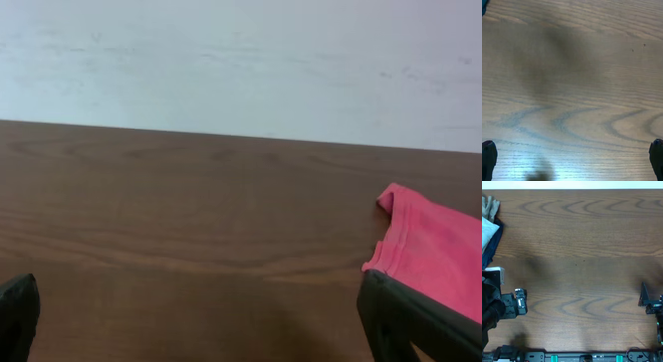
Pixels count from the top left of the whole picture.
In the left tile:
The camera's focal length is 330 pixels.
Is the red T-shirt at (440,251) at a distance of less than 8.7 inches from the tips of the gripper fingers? nope
